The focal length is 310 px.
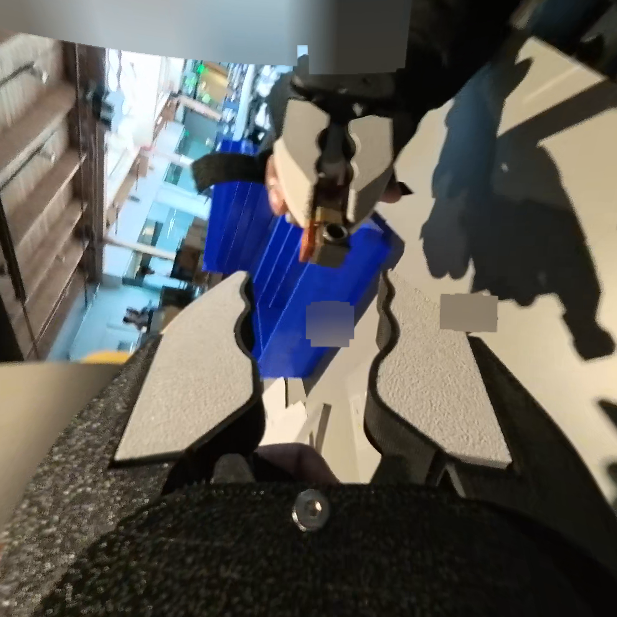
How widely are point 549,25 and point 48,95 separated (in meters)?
6.514

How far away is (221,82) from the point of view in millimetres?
4767

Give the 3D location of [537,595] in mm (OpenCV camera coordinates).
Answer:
(30, 38, 41)

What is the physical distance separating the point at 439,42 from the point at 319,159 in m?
0.191

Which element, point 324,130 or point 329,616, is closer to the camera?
point 329,616

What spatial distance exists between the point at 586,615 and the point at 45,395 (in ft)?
2.530

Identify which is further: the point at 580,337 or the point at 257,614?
the point at 580,337

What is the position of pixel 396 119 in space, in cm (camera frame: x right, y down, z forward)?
(5.8, -12.2, 19.5)

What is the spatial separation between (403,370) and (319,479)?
0.065 metres

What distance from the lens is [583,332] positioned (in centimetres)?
19.8

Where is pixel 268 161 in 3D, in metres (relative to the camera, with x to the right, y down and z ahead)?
(-0.025, -0.096, 0.199)

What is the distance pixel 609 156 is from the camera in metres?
0.204

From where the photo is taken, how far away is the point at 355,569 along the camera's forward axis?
0.044 metres

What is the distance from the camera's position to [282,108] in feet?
0.610

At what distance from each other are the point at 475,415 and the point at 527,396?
1.5 centimetres

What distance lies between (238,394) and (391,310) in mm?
54

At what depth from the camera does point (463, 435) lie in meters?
0.064

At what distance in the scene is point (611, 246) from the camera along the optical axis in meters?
0.193

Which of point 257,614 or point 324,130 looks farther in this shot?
point 324,130

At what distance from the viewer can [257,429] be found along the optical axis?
7.6cm

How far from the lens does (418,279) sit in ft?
1.137
